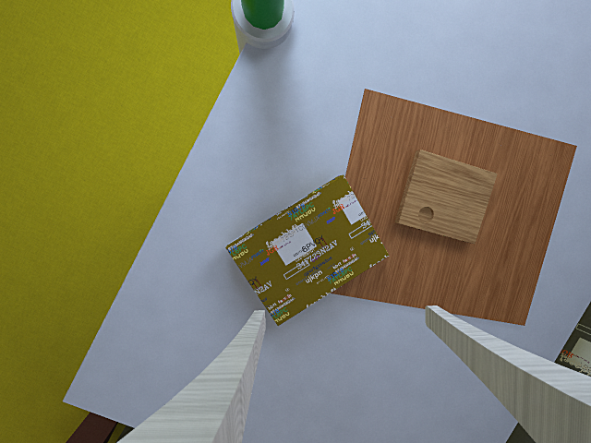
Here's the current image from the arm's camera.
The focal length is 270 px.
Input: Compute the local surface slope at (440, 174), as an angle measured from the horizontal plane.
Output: 0°
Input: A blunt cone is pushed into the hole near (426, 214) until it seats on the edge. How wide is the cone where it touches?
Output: 2.7 cm
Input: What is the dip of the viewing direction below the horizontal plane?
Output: 81°
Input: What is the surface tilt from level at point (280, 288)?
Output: 0°
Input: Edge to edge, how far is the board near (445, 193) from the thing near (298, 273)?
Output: 4.5 cm
